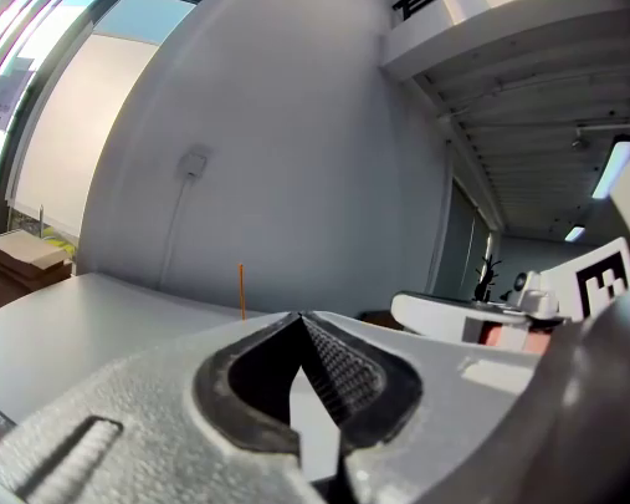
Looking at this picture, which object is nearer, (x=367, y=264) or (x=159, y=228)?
(x=159, y=228)

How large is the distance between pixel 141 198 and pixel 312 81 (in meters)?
0.961

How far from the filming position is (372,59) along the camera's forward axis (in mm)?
874

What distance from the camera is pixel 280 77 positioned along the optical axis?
0.644m

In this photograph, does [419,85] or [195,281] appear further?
[419,85]

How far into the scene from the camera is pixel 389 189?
1.130 metres

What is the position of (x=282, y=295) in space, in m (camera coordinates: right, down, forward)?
(-0.151, 0.208, 0.881)

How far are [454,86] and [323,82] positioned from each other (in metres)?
1.362

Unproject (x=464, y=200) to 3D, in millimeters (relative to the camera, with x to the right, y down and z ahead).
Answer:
(2208, -676, 2310)

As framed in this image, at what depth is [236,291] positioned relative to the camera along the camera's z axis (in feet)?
2.513

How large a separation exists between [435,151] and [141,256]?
2.196 meters

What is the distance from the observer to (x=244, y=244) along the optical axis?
0.747 metres

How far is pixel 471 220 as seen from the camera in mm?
2609

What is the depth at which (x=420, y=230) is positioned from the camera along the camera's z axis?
1.419 meters

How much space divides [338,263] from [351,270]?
110 millimetres

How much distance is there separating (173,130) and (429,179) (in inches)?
69.87

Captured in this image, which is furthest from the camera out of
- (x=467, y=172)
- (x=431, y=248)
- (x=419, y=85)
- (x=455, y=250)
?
(x=455, y=250)

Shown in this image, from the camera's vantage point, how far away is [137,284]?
0.555 metres

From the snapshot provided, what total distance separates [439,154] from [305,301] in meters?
1.772

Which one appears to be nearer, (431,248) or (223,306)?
(223,306)

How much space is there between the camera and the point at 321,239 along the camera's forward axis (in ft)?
3.057

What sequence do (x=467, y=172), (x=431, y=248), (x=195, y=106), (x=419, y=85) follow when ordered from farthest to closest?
(x=467, y=172)
(x=431, y=248)
(x=419, y=85)
(x=195, y=106)

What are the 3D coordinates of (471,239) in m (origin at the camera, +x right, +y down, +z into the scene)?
(2.652, -0.128, 2.700)
